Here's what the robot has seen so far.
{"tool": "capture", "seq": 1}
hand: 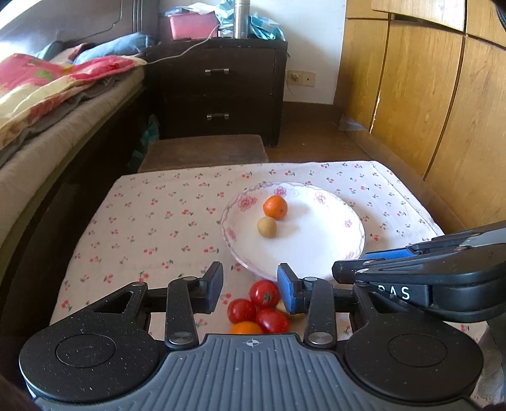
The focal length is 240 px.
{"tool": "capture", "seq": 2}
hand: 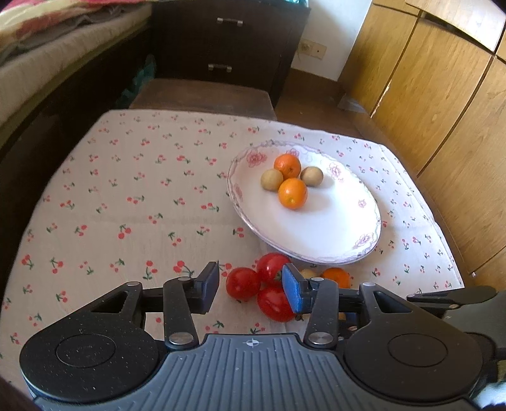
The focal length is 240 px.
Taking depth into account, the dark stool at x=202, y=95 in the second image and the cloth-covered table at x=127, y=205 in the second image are 30.6 centimeters apart.
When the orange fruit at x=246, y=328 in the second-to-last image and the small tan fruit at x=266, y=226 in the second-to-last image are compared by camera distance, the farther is the small tan fruit.
